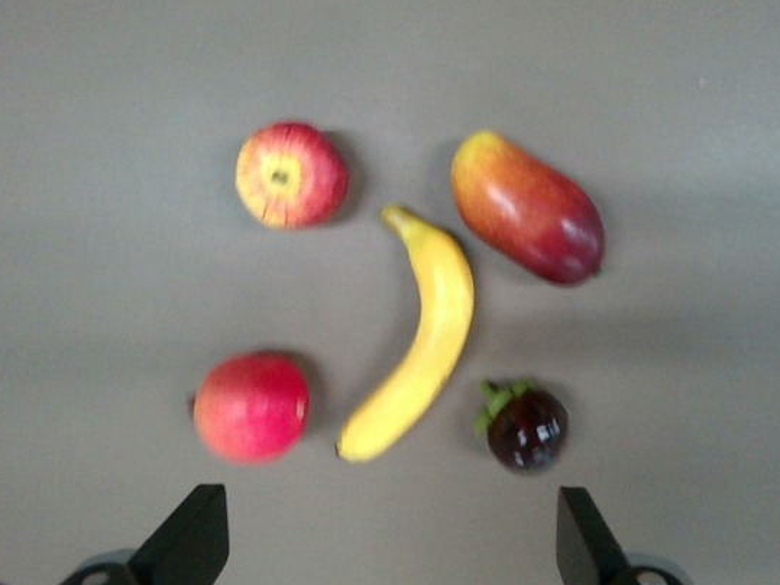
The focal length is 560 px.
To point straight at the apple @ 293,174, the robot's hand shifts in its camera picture up.
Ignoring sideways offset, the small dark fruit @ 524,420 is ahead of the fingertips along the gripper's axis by 22 centimeters.
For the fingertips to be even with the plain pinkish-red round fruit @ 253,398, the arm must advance 21 centimeters.
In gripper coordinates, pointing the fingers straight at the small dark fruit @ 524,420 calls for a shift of 8 centimeters to the right and 4 centimeters down.
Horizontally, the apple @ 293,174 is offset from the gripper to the left.
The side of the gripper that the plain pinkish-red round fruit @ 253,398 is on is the left.
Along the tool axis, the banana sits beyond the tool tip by 23 centimeters.
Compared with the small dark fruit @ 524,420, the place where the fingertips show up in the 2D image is lower.
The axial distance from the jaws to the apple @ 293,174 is 20 centimeters.
